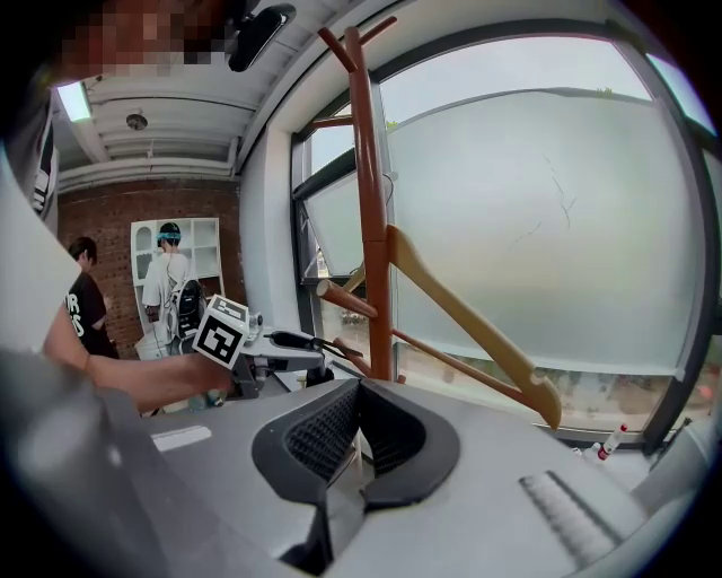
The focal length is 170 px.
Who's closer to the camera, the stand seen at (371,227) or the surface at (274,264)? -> the stand seen at (371,227)
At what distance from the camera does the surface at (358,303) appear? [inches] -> ~7.3 in
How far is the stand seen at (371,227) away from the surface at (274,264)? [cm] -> ~138.9 cm
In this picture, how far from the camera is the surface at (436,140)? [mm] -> ~677 mm
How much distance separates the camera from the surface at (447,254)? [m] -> ~0.761 m
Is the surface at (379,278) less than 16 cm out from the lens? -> nope
